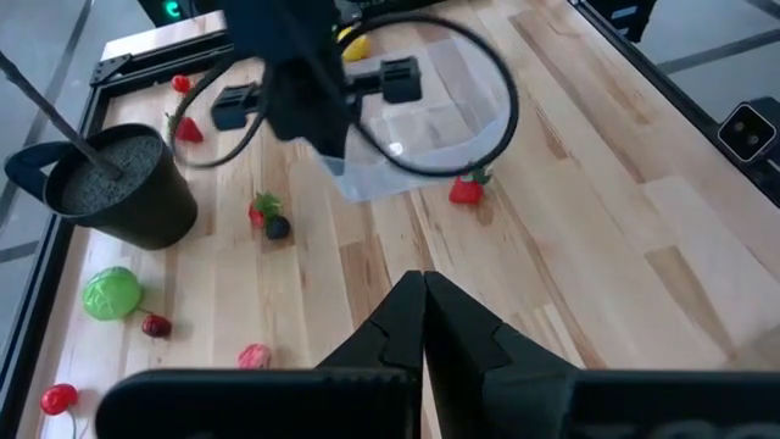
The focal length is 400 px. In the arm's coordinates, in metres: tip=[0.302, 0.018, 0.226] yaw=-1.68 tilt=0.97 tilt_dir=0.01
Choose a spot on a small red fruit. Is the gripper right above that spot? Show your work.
Small red fruit: at (61, 395)
Going straight down, the gripper lands at: (461, 424)
Error right in the image ≈ -0.345 m
Error up in the image ≈ 0.029 m
Image right, in the arm's axes = (cos(yaw), sin(yaw)) = (cos(-1.68), sin(-1.68)) = (-0.109, -0.994)
Image up, in the arm's axes = (-sin(yaw), cos(yaw)) = (0.994, -0.109)
Move = error right · image right + error up · image up = -0.345 · (-0.109, -0.994) + 0.029 · (0.994, -0.109) = (0.066, 0.340) m
Target = tip + move = (0.302, 0.018) + (0.066, 0.340) = (0.368, 0.358) m
Length of the move = √(0.066² + 0.340²) = 0.346 m
Lined up (within 0.02 m)? 0.346 ≥ 0.02, so no
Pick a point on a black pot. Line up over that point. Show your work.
Black pot: at (150, 218)
Going straight down, the gripper lands at: (461, 424)
Error right in the image ≈ -0.286 m
Error up in the image ≈ 0.182 m
Image right, in the arm's axes = (cos(yaw), sin(yaw)) = (cos(-1.68), sin(-1.68)) = (-0.109, -0.994)
Image up, in the arm's axes = (-sin(yaw), cos(yaw)) = (0.994, -0.109)
Move = error right · image right + error up · image up = -0.286 · (-0.109, -0.994) + 0.182 · (0.994, -0.109) = (0.212, 0.264) m
Target = tip + move = (0.302, 0.018) + (0.212, 0.264) = (0.514, 0.282) m
Length of the move = √(0.212² + 0.264²) = 0.339 m
Already lined up (within 0.02 m)? 0.339 ≥ 0.02, so no
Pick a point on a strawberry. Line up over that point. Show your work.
Strawberry: at (467, 190)
Going straight down, the gripper lands at: (461, 424)
Error right in the image ≈ 0.027 m
Error up in the image ≈ 0.209 m
Image right, in the arm's axes = (cos(yaw), sin(yaw)) = (cos(-1.68), sin(-1.68)) = (-0.109, -0.994)
Image up, in the arm's axes = (-sin(yaw), cos(yaw)) = (0.994, -0.109)
Move = error right · image right + error up · image up = 0.027 · (-0.109, -0.994) + 0.209 · (0.994, -0.109) = (0.205, -0.050) m
Target = tip + move = (0.302, 0.018) + (0.205, -0.050) = (0.507, -0.032) m
Length of the move = √(0.205² + (-0.050)²) = 0.211 m
Already lined up (within 0.02 m)? 0.211 ≥ 0.02, so no
